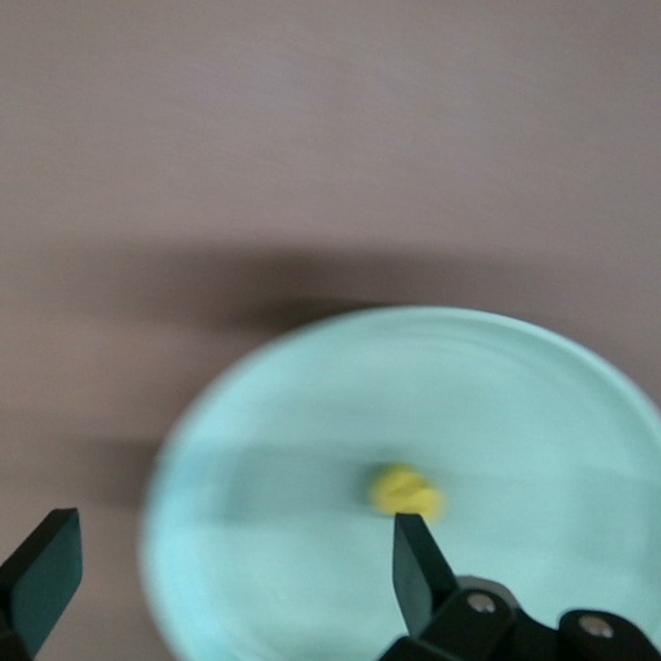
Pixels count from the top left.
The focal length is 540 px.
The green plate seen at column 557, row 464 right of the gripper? Yep.
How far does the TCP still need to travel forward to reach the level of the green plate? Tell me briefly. 3.9 centimetres in the pointing direction.
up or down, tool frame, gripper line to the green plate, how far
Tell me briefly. Offset is 0.5 centimetres up.
